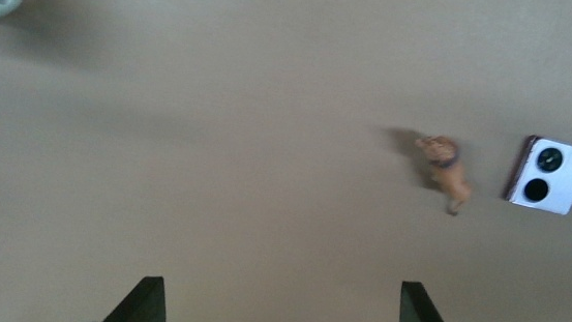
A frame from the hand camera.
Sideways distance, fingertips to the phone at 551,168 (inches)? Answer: 11.9 in to the right
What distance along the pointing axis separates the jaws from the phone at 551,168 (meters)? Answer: 0.316 m
